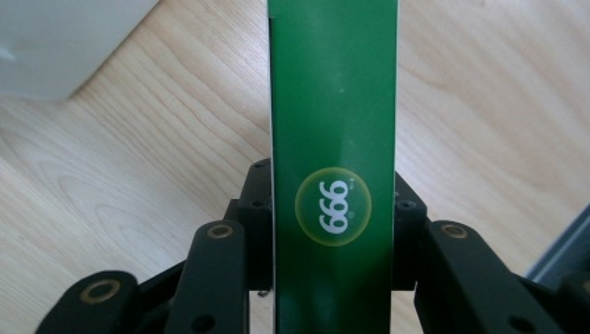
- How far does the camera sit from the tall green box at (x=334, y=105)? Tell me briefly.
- Maybe 68 millimetres.
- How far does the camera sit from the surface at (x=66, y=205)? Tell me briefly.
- Maybe 200 millimetres.
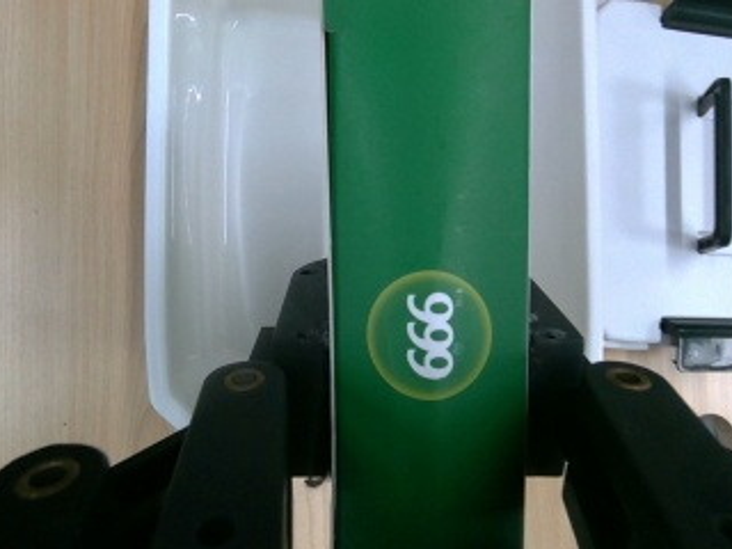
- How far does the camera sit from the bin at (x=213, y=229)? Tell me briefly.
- Maybe 296 millimetres.
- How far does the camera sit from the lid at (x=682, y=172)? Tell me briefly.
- Maybe 333 millimetres.
